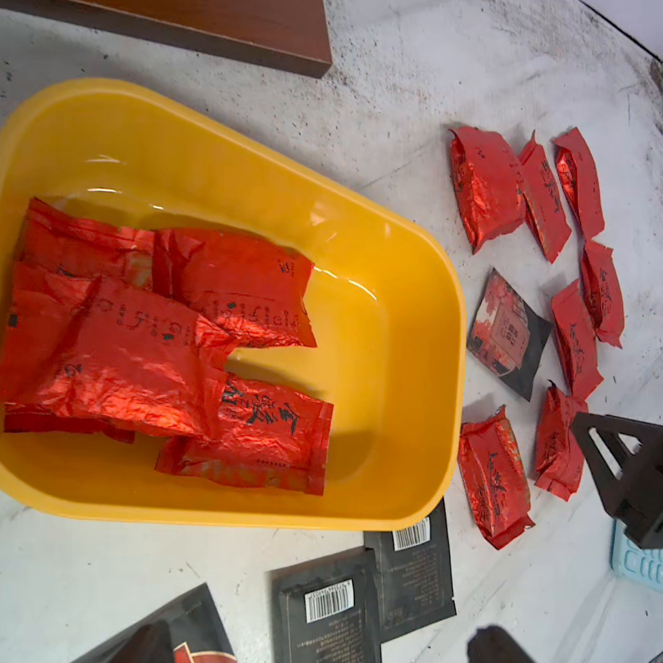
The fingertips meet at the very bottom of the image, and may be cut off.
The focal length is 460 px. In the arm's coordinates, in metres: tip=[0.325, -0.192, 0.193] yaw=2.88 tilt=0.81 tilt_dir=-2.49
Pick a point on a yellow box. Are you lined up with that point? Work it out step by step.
Yellow box: at (127, 159)
Spot straight below the gripper: (148, 537)
Error right in the image ≈ -0.025 m
Error up in the image ≈ 0.170 m
Image right, in the arm's axes = (cos(yaw), sin(yaw)) = (cos(2.88), sin(2.88)) = (-0.966, 0.259)
Image up, in the arm's axes = (-sin(yaw), cos(yaw)) = (-0.259, -0.966)
Move = error right * image right + error up * image up = -0.025 * (-0.966, 0.259) + 0.170 * (-0.259, -0.966) = (-0.020, -0.171) m
Goal = tip + move = (0.325, -0.192) + (-0.020, -0.171) = (0.305, -0.363) m
Distance to move = sqrt((-0.020)^2 + (-0.171)^2) = 0.172 m
Lined up (within 0.02 m)? 0.172 >= 0.02, so no
